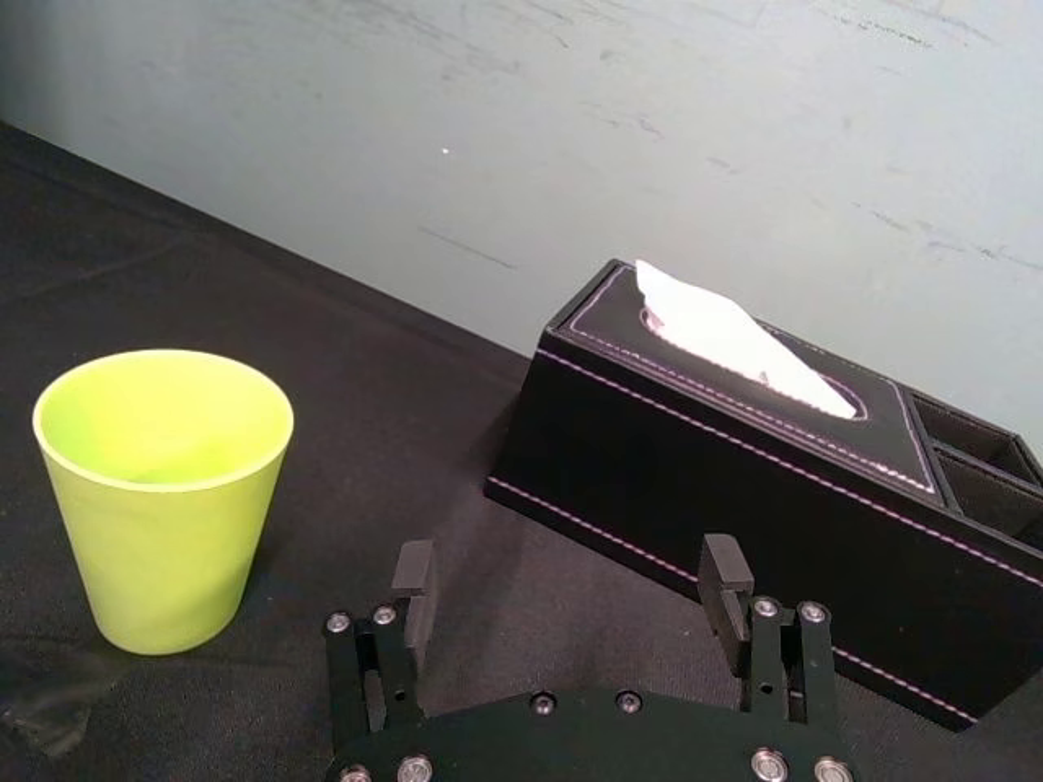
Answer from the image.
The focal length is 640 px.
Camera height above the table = 207 mm.
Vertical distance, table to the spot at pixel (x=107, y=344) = 0 mm.
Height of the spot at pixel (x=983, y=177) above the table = 194 mm.
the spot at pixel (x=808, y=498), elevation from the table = 76 mm.
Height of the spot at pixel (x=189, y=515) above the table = 73 mm.
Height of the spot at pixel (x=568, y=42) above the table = 177 mm.
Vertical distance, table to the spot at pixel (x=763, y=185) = 127 mm.
